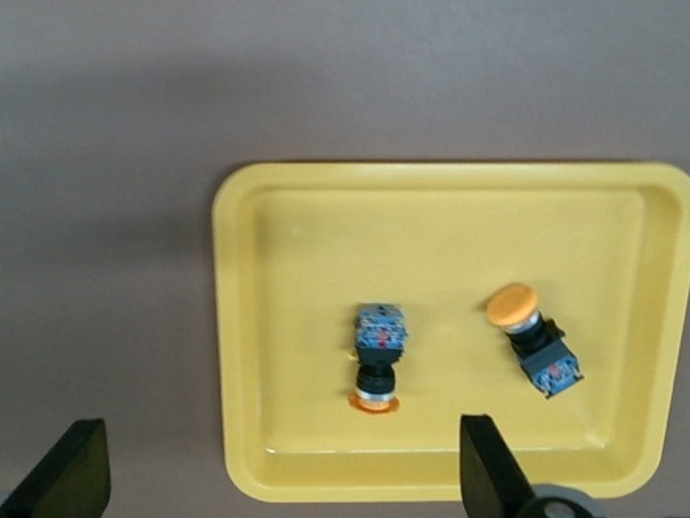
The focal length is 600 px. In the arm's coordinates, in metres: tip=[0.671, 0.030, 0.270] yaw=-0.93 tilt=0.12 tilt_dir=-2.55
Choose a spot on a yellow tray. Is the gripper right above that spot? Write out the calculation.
Yellow tray: at (317, 241)
Spot straight below the gripper: (306, 204)
Offset right in the image: about 0.008 m
Offset up in the image: about -0.028 m
Image right, in the arm's axes = (cos(yaw), sin(yaw)) = (cos(-0.93), sin(-0.93)) = (0.598, -0.802)
Image up, in the arm's axes = (-sin(yaw), cos(yaw)) = (0.802, 0.598)
Move = offset right * image right + offset up * image up = 0.008 * (0.598, -0.802) + (-0.028) * (0.802, 0.598) = (-0.018, -0.023) m
Target = tip + move = (0.671, 0.030) + (-0.018, -0.023) = (0.653, 0.007) m
Length of the move = sqrt((-0.018)^2 + (-0.023)^2) = 0.029 m
Lined up (within 0.02 m)? 0.029 >= 0.02, so no
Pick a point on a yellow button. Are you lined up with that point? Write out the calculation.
Yellow button: at (511, 306)
Spot straight below the gripper: (306, 204)
Offset right in the image: about 0.144 m
Offset up in the image: about -0.071 m
Image right, in the arm's axes = (cos(yaw), sin(yaw)) = (cos(-0.93), sin(-0.93)) = (0.598, -0.802)
Image up, in the arm's axes = (-sin(yaw), cos(yaw)) = (0.802, 0.598)
Move = offset right * image right + offset up * image up = 0.144 * (0.598, -0.802) + (-0.071) * (0.802, 0.598) = (0.029, -0.158) m
Target = tip + move = (0.671, 0.030) + (0.029, -0.158) = (0.700, -0.128) m
Length of the move = sqrt(0.029^2 + (-0.158)^2) = 0.161 m
Lined up (within 0.02 m)? 0.161 >= 0.02, so no
